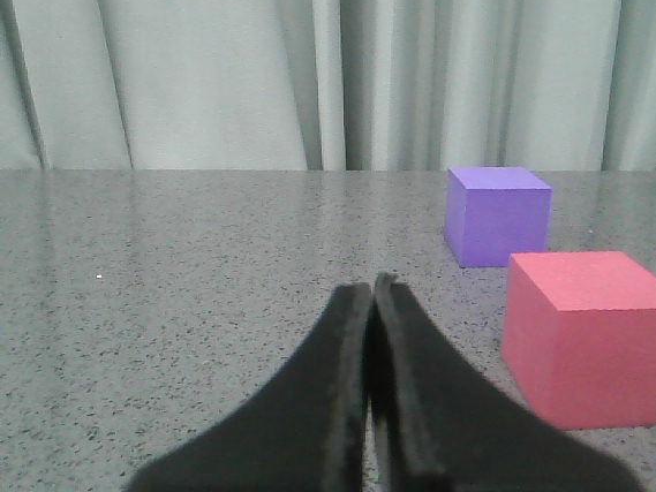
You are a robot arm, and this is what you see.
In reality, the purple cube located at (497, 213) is 8.0 centimeters wide.
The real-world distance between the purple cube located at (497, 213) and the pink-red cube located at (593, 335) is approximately 16.8 centimeters.
